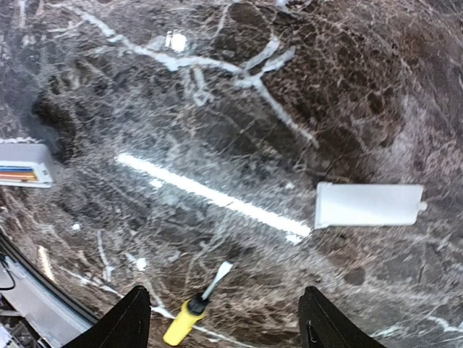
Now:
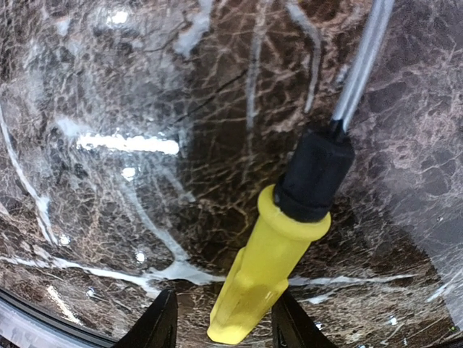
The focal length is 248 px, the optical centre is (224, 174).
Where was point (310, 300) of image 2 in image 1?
[209, 339]
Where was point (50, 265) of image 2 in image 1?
[99, 286]
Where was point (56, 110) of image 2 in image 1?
[126, 251]
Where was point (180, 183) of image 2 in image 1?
[165, 287]
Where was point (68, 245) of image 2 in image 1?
[115, 284]
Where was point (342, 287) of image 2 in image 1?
[222, 339]
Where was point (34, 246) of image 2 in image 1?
[95, 277]
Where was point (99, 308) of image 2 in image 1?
hidden
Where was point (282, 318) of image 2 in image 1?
on the gripper
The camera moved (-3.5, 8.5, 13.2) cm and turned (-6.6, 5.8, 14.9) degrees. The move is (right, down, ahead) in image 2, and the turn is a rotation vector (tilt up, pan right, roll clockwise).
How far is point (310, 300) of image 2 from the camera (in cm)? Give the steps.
In image 1: (209, 339)
Lens distortion: too large to triangulate
Estimated depth: about 9.5 cm
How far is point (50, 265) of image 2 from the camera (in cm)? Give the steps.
In image 1: (99, 286)
Lens distortion: too large to triangulate
Estimated depth: about 10.9 cm
